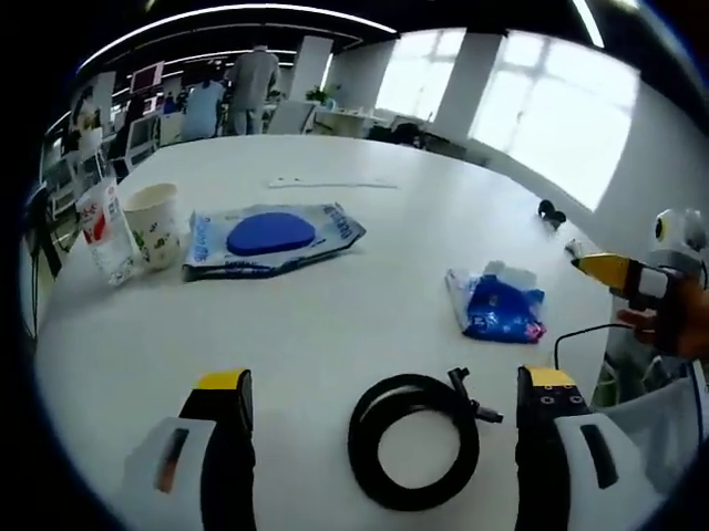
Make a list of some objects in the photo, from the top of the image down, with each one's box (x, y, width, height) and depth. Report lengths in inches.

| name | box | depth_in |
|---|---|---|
| green potted plant | [306, 86, 32, 21] | 104.4 |
| office chair | [266, 101, 50, 33] | 55.7 |
| small black object | [537, 199, 30, 30] | 33.4 |
| wet wipes pack | [183, 204, 183, 77] | 11.7 |
| blue plastic packet | [445, 270, 101, 74] | 10.1 |
| small black object | [348, 368, 154, 143] | 6.2 |

